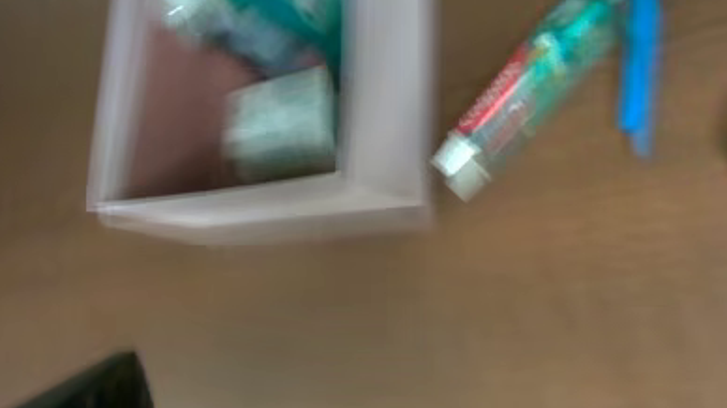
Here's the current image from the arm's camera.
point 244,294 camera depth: 450mm.
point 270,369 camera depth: 426mm.
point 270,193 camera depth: 344mm.
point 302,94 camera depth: 413mm.
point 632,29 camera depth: 320mm.
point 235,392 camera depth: 439mm.
